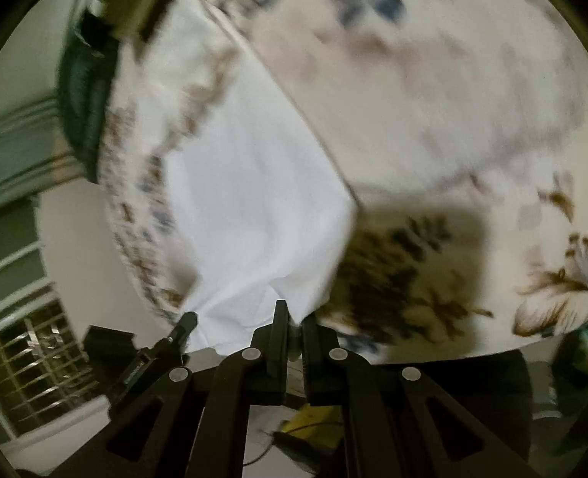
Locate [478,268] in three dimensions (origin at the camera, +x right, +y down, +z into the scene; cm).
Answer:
(12.5, 1.9, 12.3)

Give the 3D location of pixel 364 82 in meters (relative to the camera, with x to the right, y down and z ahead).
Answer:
(0.041, -0.092, 0.111)

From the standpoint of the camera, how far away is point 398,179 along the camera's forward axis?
0.433 feet

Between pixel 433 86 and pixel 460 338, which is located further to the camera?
pixel 460 338

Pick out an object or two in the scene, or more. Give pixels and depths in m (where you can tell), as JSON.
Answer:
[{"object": "floral blanket", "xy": [429, 113], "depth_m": 0.099}, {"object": "window grille", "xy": [39, 354]}]

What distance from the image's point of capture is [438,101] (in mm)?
93

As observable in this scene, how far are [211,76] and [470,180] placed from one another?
240 millimetres

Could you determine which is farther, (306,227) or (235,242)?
(235,242)

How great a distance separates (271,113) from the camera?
15.7 centimetres

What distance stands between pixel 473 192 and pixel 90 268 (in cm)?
145.4

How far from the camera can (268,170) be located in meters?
0.17

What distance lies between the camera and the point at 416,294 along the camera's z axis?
159 millimetres

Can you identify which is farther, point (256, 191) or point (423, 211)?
point (256, 191)

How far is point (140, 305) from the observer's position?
1017mm

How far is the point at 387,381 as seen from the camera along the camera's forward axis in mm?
60

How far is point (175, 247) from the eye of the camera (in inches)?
14.91

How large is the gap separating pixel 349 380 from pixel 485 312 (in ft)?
0.47

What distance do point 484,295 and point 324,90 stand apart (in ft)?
0.58
